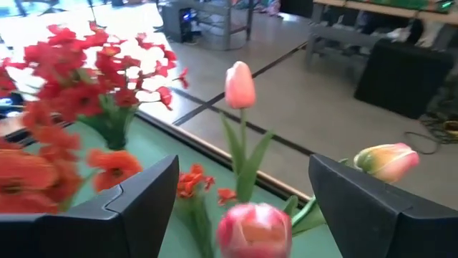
After a 0.02 meters push forward along its pointing axis, is the end effector still shy of the orange-red flower at <119, 165>? Reply YES or NO.
YES
Left or right of the claw is the orange-red flower at <119, 165>?
Left
